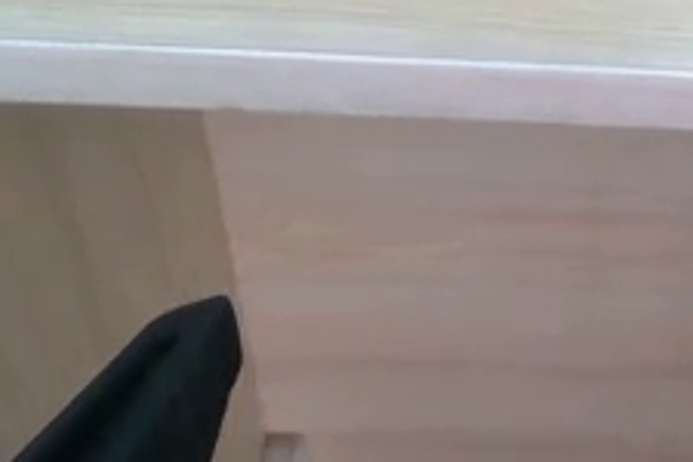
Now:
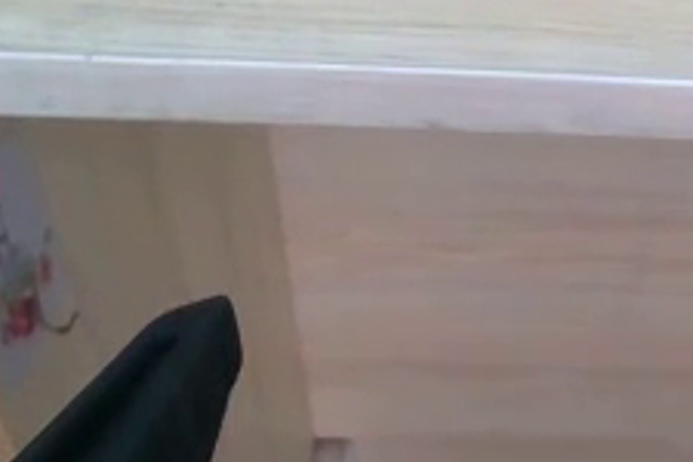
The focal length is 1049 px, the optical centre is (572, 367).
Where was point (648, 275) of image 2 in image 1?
[591, 271]
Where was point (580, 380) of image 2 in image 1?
[528, 376]
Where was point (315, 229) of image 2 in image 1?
[256, 223]
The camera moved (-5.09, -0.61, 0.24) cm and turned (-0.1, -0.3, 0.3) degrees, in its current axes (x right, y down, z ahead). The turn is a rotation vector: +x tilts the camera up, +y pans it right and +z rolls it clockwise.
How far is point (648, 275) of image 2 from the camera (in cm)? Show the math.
Same point in image 1: (591, 271)
Lens distortion: small
Corrected for the turn = (591, 271) rotated by (0.1, 0.3, -0.3) degrees = (596, 269)
Parallax in x = 596 − 648 = -52 px
Pixels from centre = 596 − 572 = 24 px
Depth = (focal length × move right − pixels from centre × move ahead) ÷ parallax = (1049 × (-5.09) − 24 × 0.24) ÷ (-52) = (-5339.41 − 5.76) ÷ (-52) = -5345.17 ÷ (-52) = 102.8 cm
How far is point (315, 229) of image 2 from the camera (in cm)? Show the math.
Same point in image 1: (256, 223)
Lens distortion: small
Corrected for the turn = (256, 223) rotated by (0.1, 0.3, -0.3) degrees = (261, 223)
Parallax in x = 261 − 315 = -54 px
Pixels from centre = 261 − 572 = -311 px
Depth = (focal length × move right − pixels from centre × move ahead) ÷ parallax = (1049 × (-5.09) − (-311) × 0.24) ÷ (-54) = (-5339.41 − (-74.64)) ÷ (-54) = -5264.77 ÷ (-54) = 97.5 cm
